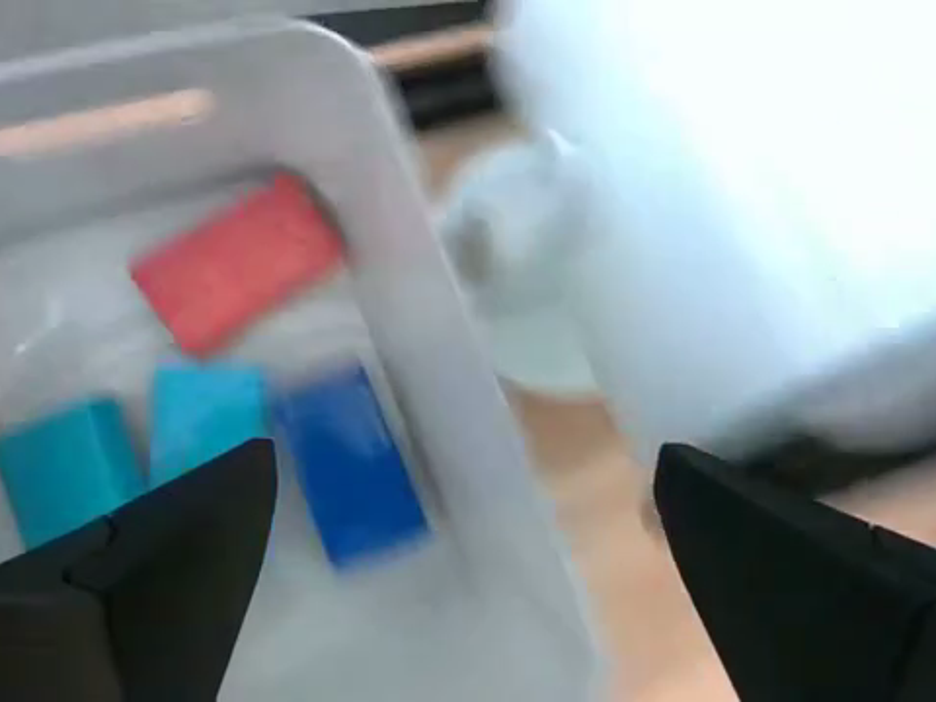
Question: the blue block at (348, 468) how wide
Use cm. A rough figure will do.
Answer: 3 cm

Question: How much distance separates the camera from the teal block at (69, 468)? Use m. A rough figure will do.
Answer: 0.18 m

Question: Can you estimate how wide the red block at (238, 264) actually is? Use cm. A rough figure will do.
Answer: 4 cm

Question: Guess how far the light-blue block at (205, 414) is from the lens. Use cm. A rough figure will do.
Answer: 20 cm

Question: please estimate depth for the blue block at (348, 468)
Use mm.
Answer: 209 mm

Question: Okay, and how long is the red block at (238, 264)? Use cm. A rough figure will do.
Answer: 6 cm

